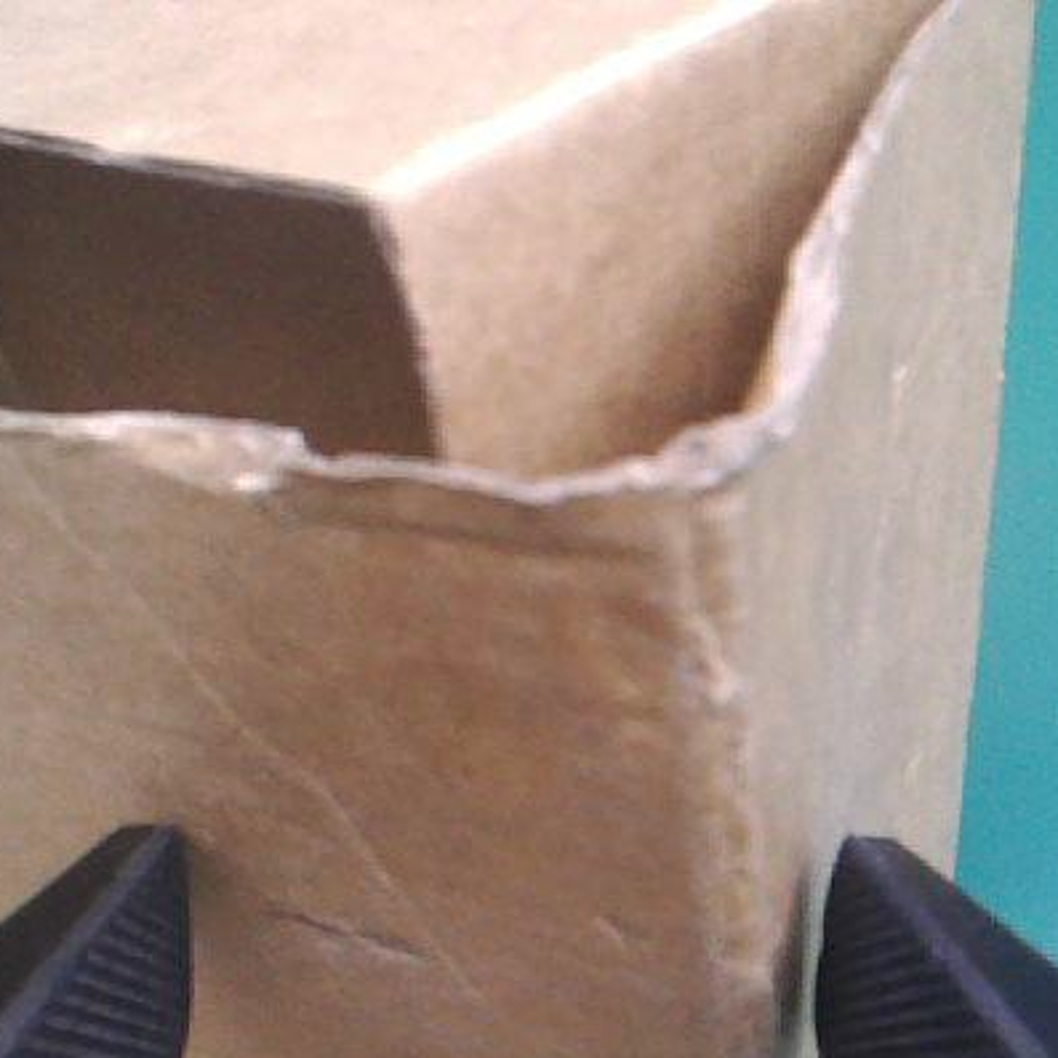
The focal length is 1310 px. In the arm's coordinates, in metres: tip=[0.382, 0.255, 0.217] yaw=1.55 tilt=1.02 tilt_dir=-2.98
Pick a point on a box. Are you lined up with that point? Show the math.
Box: pixel (560, 566)
Going straight down, the gripper lands at: (504, 923)
Gap right in the picture ≈ 0.017 m
Gap up in the picture ≈ 0.001 m
Picture right, in the arm's axes = (cos(yaw), sin(yaw)) = (cos(1.55), sin(1.55)) = (0.021, 1.000)
Picture up, in the arm's axes = (-sin(yaw), cos(yaw)) = (-1.000, 0.021)
Move = gap right × picture right + gap up × picture up = 0.017 × (0.021, 1.000) + 0.001 × (-1.000, 0.021) = (-0.001, 0.017) m
Goal = tip + move = (0.382, 0.255) + (-0.001, 0.017) = (0.381, 0.272) m
Length of the move = √((-0.001)² + 0.017²) = 0.017 m
Lined up (within 0.02 m)? 0.017 < 0.02, so yes
